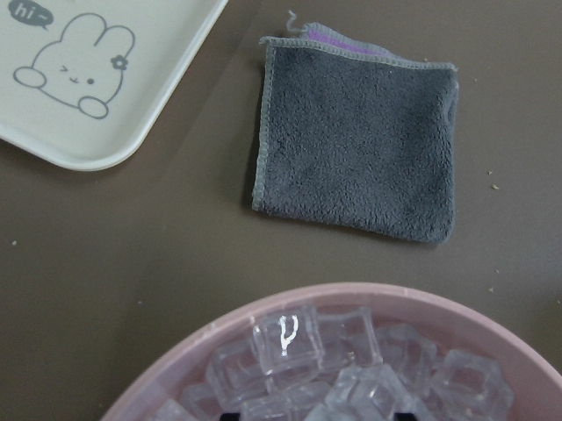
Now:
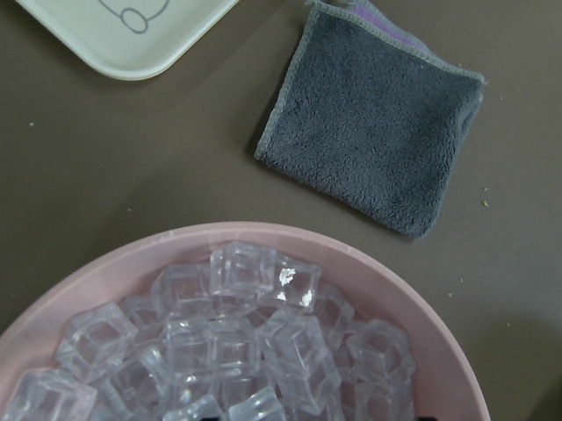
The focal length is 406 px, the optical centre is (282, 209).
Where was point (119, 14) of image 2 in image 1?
[76, 105]
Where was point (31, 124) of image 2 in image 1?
[13, 243]
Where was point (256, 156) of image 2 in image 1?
[255, 208]
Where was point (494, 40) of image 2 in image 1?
[450, 26]
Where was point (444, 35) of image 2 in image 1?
[401, 35]
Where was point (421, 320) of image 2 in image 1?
[490, 339]
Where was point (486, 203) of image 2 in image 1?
[495, 187]
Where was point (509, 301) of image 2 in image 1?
[551, 278]
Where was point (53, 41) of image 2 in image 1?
[15, 151]
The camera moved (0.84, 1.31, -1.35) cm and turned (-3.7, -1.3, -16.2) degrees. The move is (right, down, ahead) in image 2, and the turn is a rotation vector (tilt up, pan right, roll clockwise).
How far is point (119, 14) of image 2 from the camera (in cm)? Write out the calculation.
Match in image 1: (76, 105)
Lens distortion: small
Corrected for the turn = (76, 105) rotated by (3.7, 1.3, 16.2) degrees = (124, 25)
Shift in y = 25 − 14 = 11 px
Pixels from centre = 25 − 209 = -184 px
Depth = (focal length × move down − pixels from centre × move ahead) ÷ shift = (406 × 1.31 − (-184) × (-1.35)) ÷ 11 = (531.86 − 248.4) ÷ 11 = 283.46 ÷ 11 = 25.8 cm
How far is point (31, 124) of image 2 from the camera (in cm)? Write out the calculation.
Match in image 1: (13, 243)
Lens distortion: small
Corrected for the turn = (13, 243) rotated by (3.7, 1.3, 16.2) degrees = (30, 143)
Shift in y = 143 − 124 = 19 px
Pixels from centre = 143 − 209 = -66 px
Depth = (focal length × move down − pixels from centre × move ahead) ÷ shift = (406 × 1.31 − (-66) × (-1.35)) ÷ 19 = (531.86 − 89.1) ÷ 19 = 442.76 ÷ 19 = 23.3 cm
